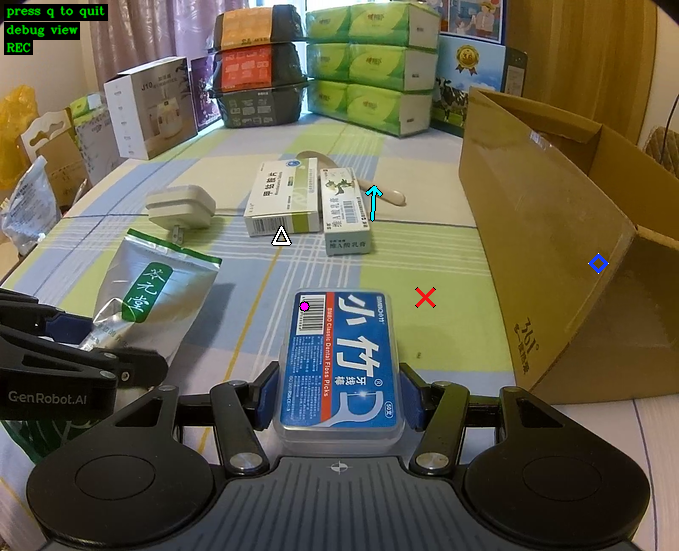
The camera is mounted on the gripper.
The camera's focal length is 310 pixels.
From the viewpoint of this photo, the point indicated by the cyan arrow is thirty-five centimetres away.
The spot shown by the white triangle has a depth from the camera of thirty centimetres.
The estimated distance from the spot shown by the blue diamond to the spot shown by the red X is fourteen centimetres.
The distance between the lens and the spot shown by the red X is twenty-four centimetres.
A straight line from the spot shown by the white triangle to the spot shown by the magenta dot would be seventeen centimetres long.
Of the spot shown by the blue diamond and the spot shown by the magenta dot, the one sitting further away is the spot shown by the magenta dot.
